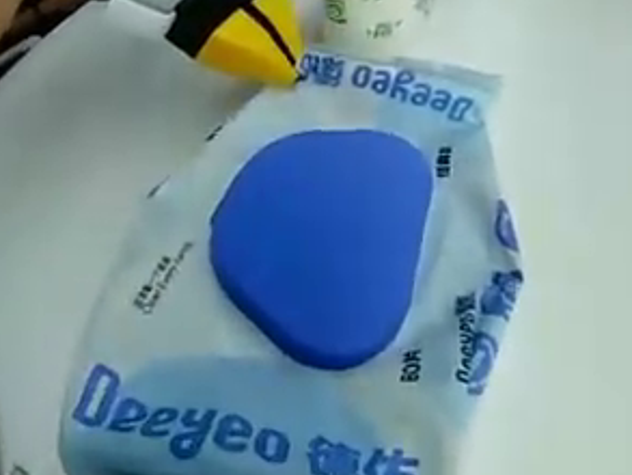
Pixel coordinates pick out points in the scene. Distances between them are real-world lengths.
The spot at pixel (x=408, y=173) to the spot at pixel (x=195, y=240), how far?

Approx. 85 mm

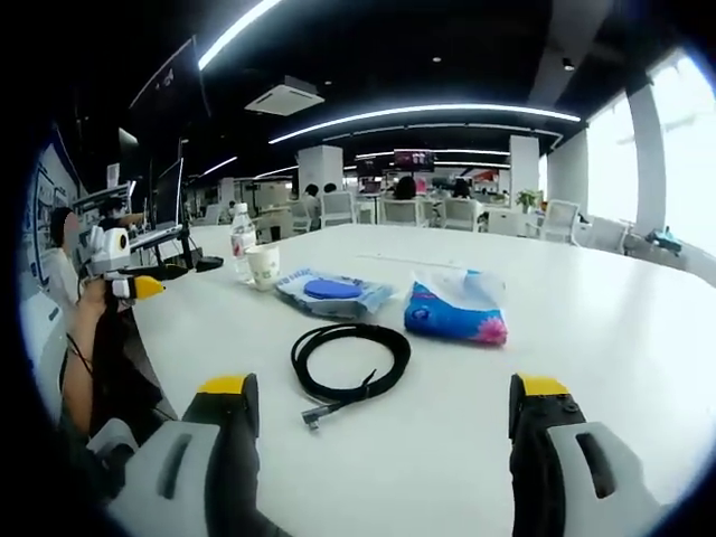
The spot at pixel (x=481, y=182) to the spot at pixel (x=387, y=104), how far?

Approx. 2873 mm

